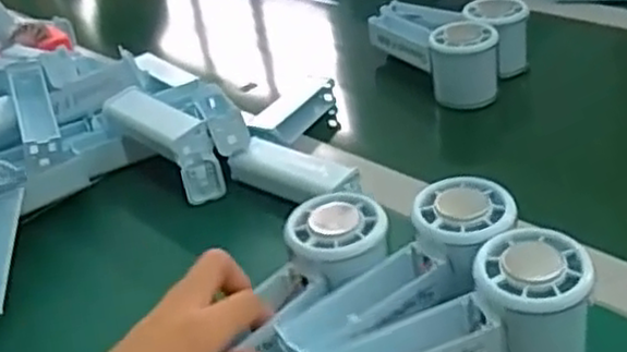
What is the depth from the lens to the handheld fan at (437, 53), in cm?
70.0
